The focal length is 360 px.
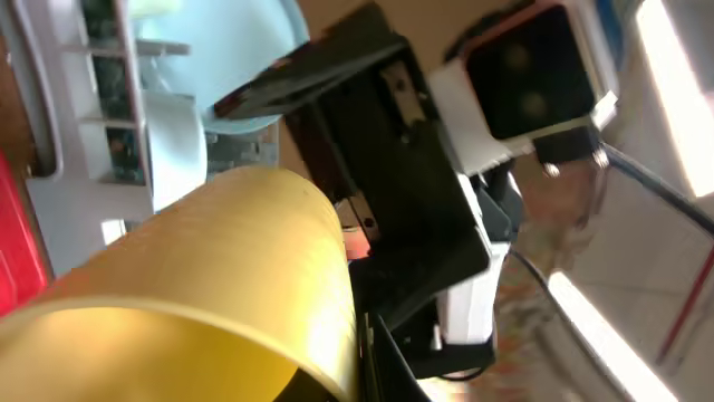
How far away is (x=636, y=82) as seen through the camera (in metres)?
2.163

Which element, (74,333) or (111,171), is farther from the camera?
(111,171)

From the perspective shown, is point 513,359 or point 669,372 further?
point 513,359

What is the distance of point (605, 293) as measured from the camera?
2.518 m

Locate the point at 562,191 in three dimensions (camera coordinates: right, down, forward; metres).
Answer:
(1.473, -0.075, 2.580)

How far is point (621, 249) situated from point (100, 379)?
2.965 m

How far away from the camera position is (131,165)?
0.983 feet

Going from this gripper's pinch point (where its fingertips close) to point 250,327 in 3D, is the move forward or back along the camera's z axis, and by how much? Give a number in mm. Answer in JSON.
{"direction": "back", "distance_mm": 46}

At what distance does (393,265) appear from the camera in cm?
16.1

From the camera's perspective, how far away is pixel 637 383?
1.882 metres

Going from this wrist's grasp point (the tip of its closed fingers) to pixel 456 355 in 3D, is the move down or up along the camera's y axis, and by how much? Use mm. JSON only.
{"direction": "down", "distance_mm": 144}

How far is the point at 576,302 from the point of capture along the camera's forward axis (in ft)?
7.734

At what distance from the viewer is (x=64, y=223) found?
1.020ft

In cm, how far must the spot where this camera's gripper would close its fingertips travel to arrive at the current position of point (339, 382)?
3.4

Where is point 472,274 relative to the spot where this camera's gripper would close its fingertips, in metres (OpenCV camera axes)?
(0.048, -0.005, 0.051)

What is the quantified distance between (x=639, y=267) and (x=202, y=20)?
2.780 metres

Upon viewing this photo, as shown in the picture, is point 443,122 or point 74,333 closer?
point 74,333

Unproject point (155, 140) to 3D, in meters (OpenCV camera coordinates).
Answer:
(-0.160, -0.049, 0.286)

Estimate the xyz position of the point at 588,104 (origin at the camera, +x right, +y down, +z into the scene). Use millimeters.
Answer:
(79, -34, 123)

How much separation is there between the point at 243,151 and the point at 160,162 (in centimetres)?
37.7

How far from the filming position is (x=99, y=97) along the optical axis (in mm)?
279

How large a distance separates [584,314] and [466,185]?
2614 mm

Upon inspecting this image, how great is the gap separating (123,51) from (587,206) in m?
2.963

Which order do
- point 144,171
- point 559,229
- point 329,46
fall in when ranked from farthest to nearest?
point 559,229 > point 144,171 > point 329,46

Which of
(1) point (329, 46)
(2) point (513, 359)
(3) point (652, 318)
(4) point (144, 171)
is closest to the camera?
(1) point (329, 46)

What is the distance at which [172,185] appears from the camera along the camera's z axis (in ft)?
1.021

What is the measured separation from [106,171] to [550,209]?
2.845 meters
